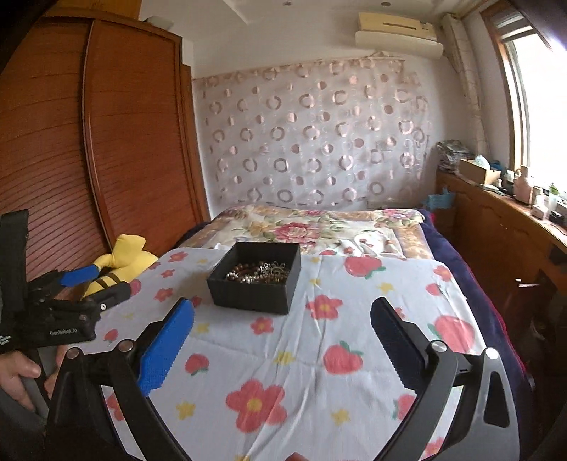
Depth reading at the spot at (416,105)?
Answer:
1.48 m.
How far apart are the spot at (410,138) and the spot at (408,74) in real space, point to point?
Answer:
0.68 m.
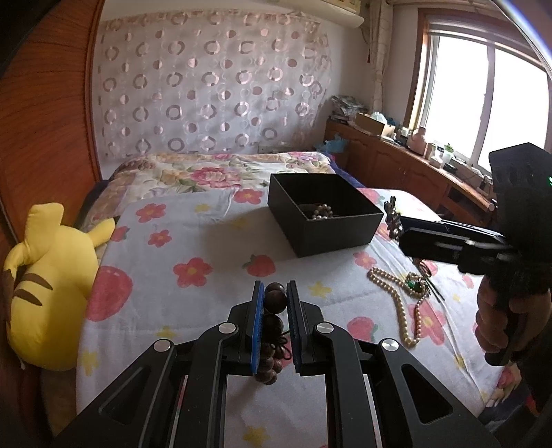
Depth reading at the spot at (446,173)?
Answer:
1.08 m.
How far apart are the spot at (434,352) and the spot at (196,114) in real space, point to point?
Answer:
2.10 m.
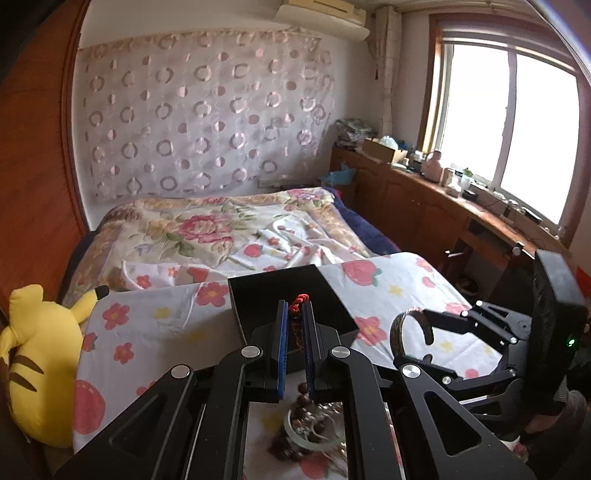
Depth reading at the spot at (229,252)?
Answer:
0.87 m.
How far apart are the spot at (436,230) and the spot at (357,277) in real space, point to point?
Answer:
1.18 m.
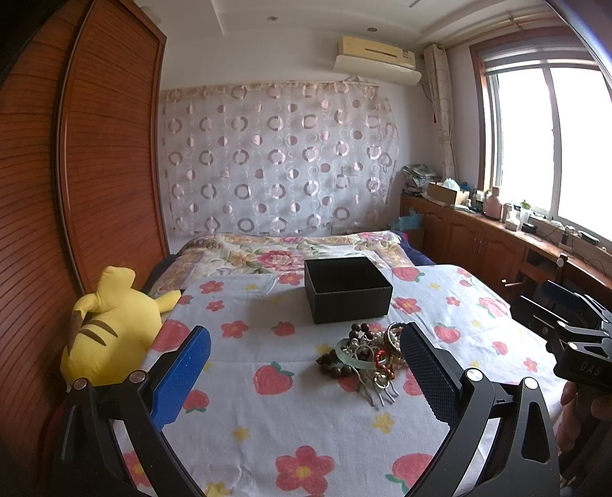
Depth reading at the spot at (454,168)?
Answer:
1.83 m.
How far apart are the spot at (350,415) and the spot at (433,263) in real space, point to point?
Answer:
1.19 m.
